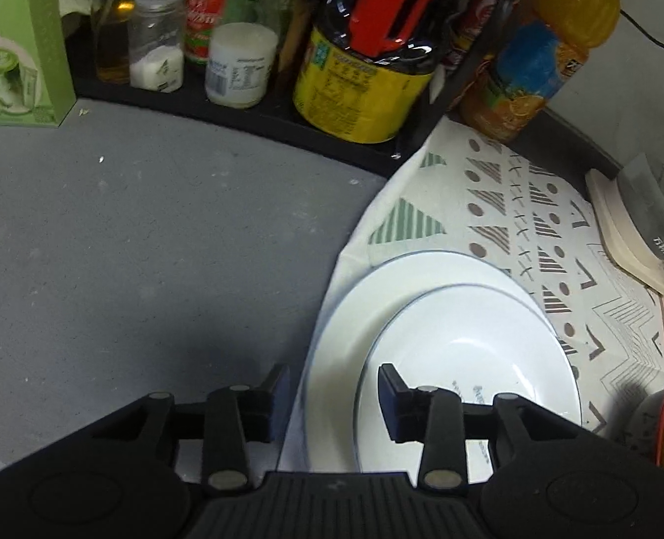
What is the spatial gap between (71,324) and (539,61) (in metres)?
0.443

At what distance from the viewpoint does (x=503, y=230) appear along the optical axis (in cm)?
31.6

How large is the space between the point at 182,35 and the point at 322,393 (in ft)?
0.897

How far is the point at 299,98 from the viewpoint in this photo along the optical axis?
269 millimetres

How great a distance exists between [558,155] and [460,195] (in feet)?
0.737

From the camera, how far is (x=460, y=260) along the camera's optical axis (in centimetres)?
22.6

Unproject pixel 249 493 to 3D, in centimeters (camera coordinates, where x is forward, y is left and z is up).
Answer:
(5.5, 1.5, -3.9)

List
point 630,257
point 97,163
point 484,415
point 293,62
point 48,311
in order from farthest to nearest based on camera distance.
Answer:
point 630,257
point 293,62
point 97,163
point 48,311
point 484,415

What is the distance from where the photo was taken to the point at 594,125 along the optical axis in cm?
40.0

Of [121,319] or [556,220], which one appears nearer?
[121,319]

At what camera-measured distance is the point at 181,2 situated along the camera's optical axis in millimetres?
200

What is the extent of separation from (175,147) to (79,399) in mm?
194

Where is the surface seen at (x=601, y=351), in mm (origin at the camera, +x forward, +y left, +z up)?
(303, -284, -83)

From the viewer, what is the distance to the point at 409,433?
0.341ft

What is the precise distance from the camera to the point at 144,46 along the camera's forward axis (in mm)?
217

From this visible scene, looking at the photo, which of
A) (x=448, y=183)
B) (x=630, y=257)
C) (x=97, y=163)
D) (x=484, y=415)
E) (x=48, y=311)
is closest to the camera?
(x=484, y=415)

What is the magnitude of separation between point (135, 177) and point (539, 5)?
0.394 m

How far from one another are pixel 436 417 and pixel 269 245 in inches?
7.27

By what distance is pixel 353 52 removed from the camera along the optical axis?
0.210m

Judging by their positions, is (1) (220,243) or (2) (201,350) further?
(1) (220,243)

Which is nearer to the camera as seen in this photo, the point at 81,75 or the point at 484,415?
the point at 484,415

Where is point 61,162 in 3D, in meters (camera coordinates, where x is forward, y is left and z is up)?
(0.222, 0.212, 0.087)

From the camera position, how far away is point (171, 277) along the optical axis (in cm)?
21.7
